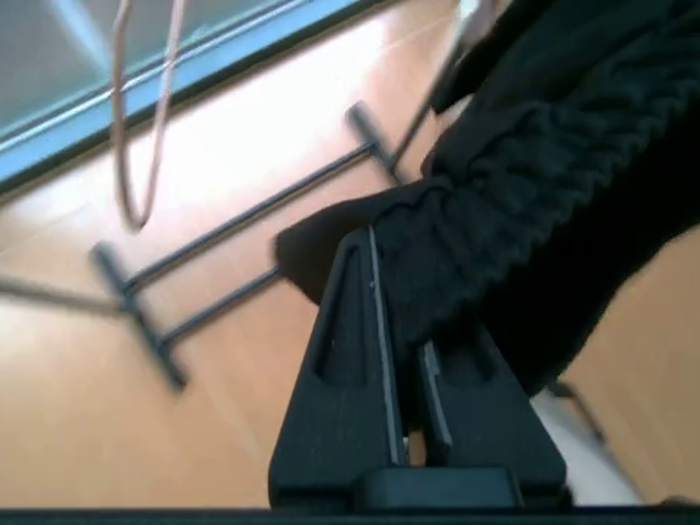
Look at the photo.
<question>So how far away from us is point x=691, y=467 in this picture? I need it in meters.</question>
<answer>1.222</answer>
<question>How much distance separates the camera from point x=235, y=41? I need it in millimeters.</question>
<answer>1229</answer>
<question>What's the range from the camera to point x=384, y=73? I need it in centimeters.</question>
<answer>132.7</answer>
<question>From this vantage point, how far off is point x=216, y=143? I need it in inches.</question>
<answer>48.7</answer>
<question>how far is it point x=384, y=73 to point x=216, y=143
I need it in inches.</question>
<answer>19.8</answer>
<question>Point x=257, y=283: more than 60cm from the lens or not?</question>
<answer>yes</answer>
